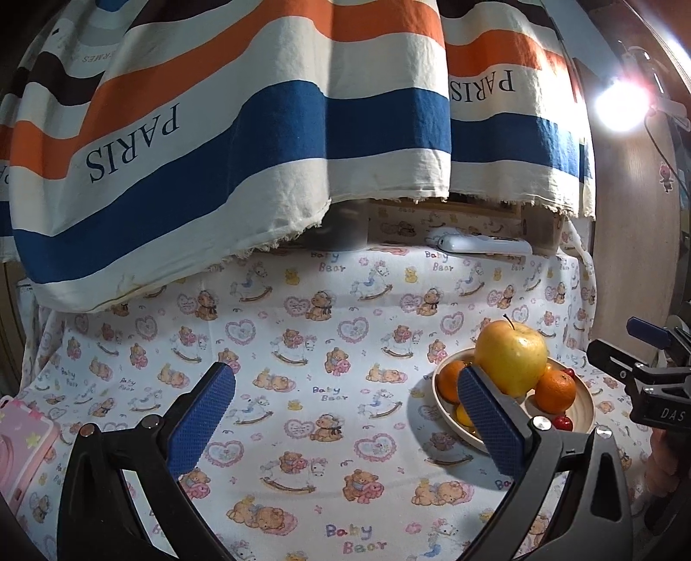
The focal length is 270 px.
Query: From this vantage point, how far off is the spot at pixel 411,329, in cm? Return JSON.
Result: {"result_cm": 32.0}
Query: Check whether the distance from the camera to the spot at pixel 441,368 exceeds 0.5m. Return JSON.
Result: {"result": false}
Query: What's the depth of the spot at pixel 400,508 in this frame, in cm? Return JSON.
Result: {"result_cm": 13.6}
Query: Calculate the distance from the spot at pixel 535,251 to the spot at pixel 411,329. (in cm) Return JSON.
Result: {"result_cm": 26.1}
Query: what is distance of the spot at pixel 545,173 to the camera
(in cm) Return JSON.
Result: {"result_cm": 23.0}
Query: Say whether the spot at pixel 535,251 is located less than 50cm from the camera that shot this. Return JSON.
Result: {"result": true}
